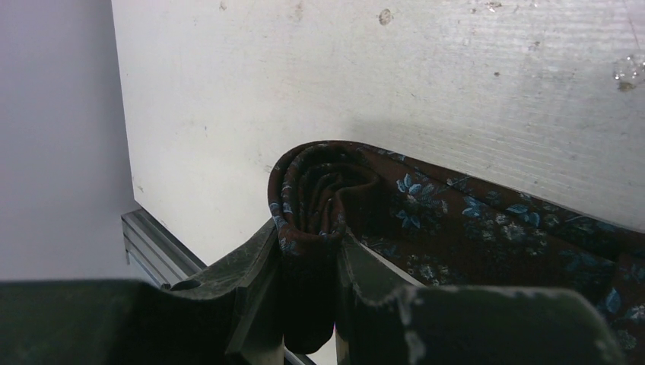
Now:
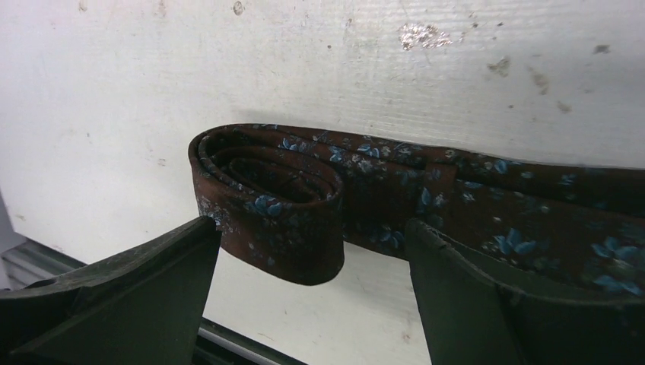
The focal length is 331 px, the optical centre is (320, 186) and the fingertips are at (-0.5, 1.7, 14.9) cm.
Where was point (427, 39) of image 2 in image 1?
out of view
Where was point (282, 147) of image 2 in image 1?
[401, 185]
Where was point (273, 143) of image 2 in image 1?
[390, 177]
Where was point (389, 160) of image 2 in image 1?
[554, 234]
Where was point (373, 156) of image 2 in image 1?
[529, 222]
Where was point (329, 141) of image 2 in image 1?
[468, 189]
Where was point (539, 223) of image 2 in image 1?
out of view
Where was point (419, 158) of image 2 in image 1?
[605, 241]
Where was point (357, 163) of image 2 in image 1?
[501, 225]
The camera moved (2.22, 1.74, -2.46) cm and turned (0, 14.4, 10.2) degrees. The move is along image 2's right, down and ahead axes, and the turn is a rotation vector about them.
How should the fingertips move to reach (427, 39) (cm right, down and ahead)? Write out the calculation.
Match in image 1: out of view, so can't triangulate
Depth ≈ 14.4 cm
Right of the camera = (x - centre x) * depth / focal length = (427 - 320) * 14.4 / 331 = 4.7 cm
Down from the camera = (y - centre y) * depth / focal length = (39 - 186) * 14.4 / 331 = -6.4 cm
From the fingertips = (right, down, depth) - fingertips = (4.7, -6.4, 14.4) - (-0.5, 1.7, 14.9) = (5.2, -8.1, -0.5) cm
Between the fingers? no
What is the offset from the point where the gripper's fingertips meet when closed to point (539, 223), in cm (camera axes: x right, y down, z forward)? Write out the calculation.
Match in image 1: out of view, so can't triangulate
Depth ≈ 13.7 cm
Right of the camera = (x - centre x) * depth / focal length = (539 - 320) * 13.7 / 331 = 9.1 cm
Down from the camera = (y - centre y) * depth / focal length = (223 - 186) * 13.7 / 331 = 1.5 cm
From the fingertips = (right, down, depth) - fingertips = (9.1, 1.5, 13.7) - (-0.5, 1.7, 14.9) = (9.6, -0.2, -1.2) cm
Between the fingers? no
